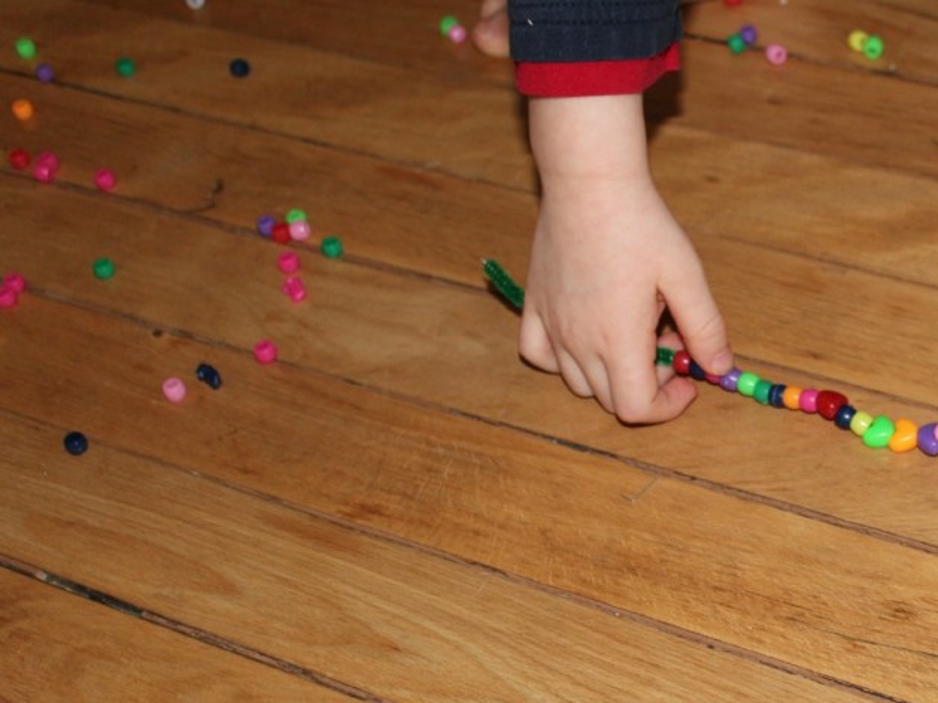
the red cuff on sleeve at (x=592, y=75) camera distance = 77.2cm
